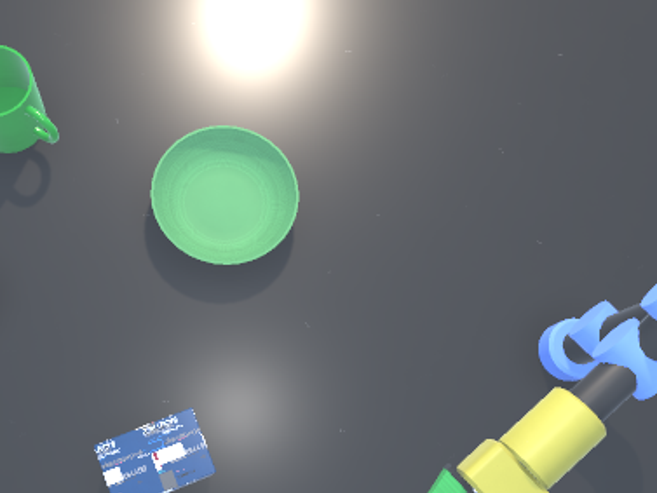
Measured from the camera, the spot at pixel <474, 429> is 93 centimeters away.
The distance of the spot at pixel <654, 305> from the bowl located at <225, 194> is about 47 centimeters.
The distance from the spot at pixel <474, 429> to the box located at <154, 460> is 39 centimeters.
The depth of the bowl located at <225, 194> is 96 centimeters.
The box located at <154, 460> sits 71 centimeters from the camera.
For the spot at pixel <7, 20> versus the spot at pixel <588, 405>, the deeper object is the spot at pixel <7, 20>.
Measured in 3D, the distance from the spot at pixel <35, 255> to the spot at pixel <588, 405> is 60 centimeters.
